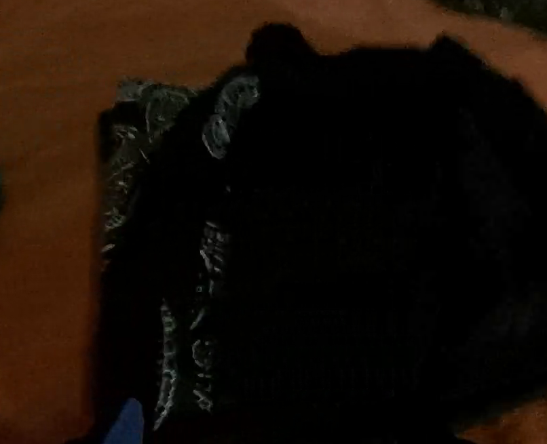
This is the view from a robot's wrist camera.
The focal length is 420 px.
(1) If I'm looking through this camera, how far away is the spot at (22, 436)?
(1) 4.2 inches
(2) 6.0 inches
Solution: (2)
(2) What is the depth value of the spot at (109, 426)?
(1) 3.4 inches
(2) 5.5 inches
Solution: (1)
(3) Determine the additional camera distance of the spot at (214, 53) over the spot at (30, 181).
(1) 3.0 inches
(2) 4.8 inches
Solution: (2)
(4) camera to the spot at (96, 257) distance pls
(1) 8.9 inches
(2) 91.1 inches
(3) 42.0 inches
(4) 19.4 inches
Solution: (1)
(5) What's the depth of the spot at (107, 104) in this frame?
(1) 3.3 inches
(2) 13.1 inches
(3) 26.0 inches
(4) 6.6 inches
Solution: (2)
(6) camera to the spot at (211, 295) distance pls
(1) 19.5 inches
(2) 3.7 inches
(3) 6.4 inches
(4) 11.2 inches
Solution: (3)
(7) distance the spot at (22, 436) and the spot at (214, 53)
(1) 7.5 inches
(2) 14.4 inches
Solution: (2)
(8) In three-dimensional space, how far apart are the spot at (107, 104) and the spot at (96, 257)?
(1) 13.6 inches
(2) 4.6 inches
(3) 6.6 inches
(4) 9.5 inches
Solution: (3)
